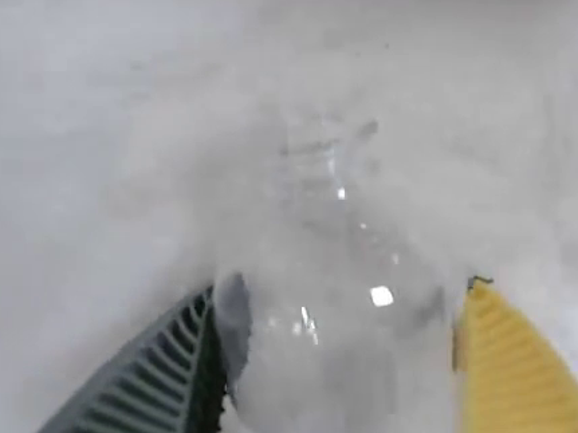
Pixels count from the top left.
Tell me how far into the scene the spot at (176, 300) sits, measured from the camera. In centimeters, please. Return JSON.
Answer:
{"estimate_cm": 13.0}
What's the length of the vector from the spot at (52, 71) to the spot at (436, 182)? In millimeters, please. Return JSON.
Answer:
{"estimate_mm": 78}
